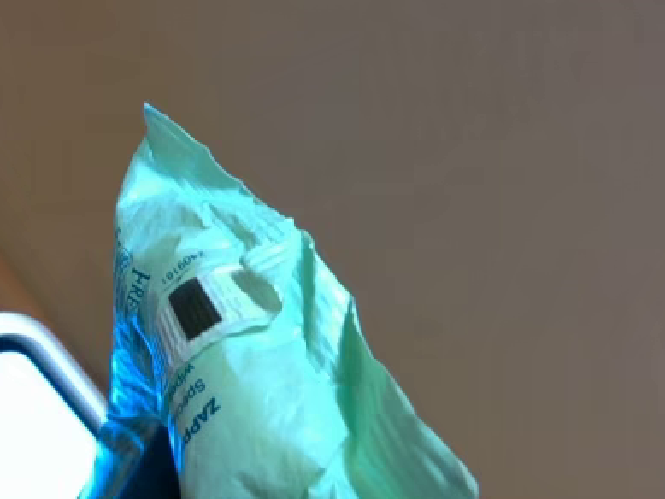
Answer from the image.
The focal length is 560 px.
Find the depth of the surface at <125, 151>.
25.6 cm
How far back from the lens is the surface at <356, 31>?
22.2 cm
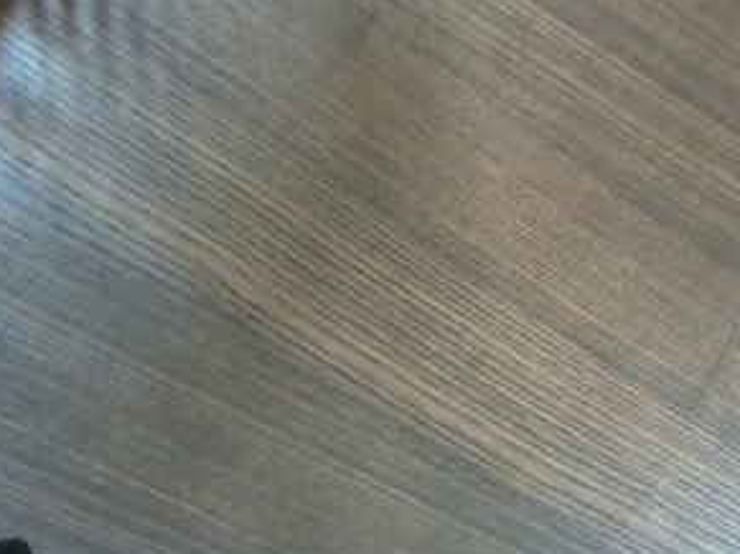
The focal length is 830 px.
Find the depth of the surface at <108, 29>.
25.4 cm
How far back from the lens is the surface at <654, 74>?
27.7 cm
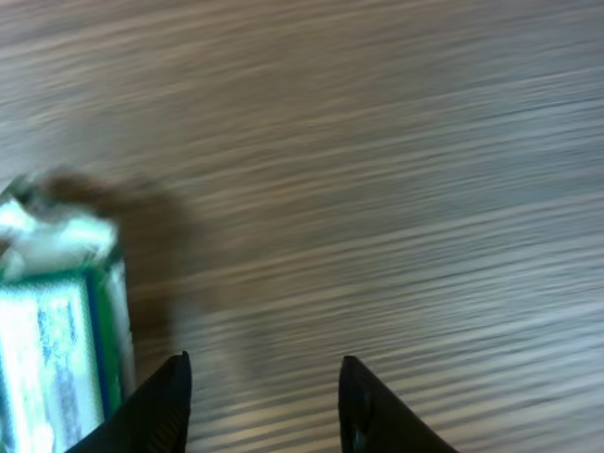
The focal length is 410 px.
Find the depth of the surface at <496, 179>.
11.5 cm
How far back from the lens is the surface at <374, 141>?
10.8 cm
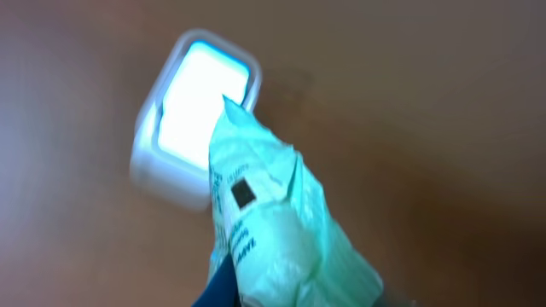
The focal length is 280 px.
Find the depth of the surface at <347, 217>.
39.2 cm
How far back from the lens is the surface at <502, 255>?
48.3 cm
